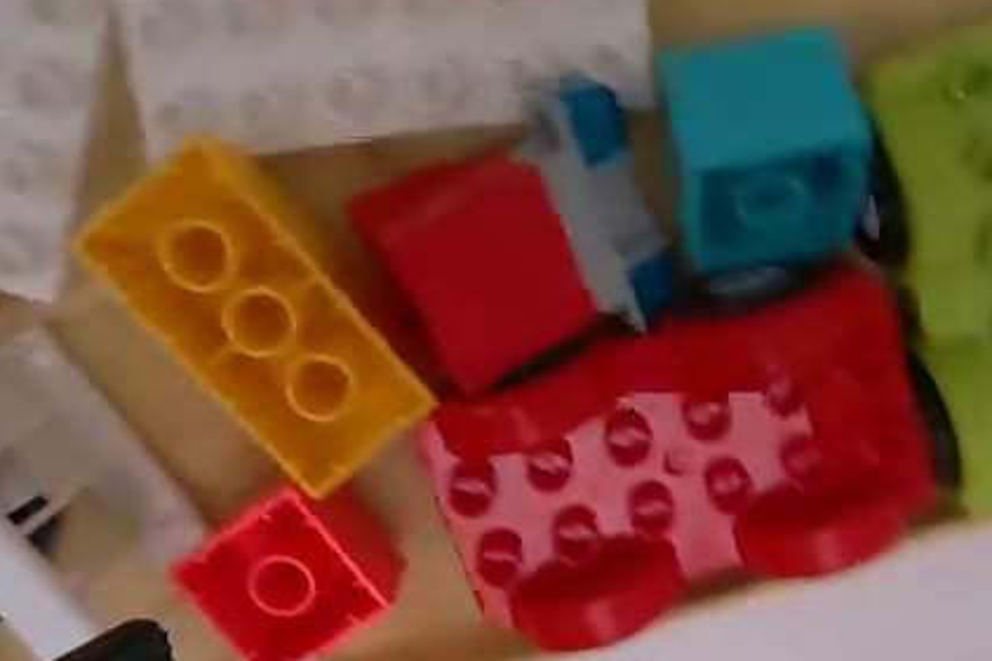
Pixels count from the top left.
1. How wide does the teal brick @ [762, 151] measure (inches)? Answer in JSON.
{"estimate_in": 1.3}
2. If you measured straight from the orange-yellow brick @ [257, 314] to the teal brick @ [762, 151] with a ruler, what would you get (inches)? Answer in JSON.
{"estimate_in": 3.8}
